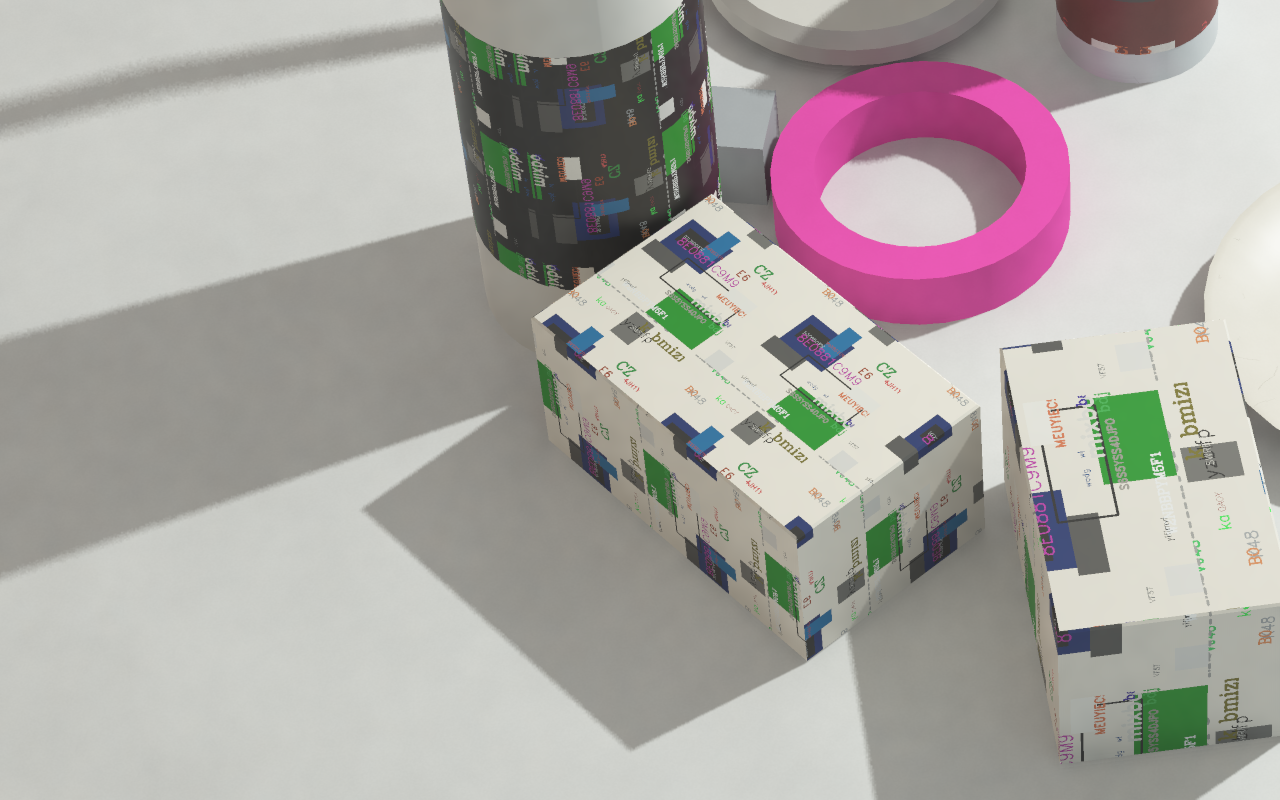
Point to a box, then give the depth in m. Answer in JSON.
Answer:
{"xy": [1143, 540], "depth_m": 1.524}

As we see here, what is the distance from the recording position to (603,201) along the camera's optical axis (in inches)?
63.78

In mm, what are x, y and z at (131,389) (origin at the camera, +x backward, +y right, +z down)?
(-1695, -181, -4)

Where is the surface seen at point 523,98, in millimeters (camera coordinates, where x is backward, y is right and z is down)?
(-1586, -39, -100)

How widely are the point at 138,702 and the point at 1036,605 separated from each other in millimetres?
303

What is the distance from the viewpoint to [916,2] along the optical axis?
176.4cm

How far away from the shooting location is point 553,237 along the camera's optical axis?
1636mm

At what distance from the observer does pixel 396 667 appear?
1.60 meters

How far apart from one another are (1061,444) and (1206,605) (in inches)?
3.18

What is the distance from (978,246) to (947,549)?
0.402 feet

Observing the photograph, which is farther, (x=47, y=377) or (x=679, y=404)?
(x=47, y=377)

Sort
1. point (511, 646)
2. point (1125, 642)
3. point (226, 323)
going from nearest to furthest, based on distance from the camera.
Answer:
point (1125, 642), point (511, 646), point (226, 323)

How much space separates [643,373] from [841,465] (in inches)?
3.10

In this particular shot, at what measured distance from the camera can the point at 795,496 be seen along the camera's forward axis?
155.3 centimetres

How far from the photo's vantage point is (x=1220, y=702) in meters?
1.54

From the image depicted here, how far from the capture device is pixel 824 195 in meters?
1.73

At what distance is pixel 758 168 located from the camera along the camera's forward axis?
1714 millimetres
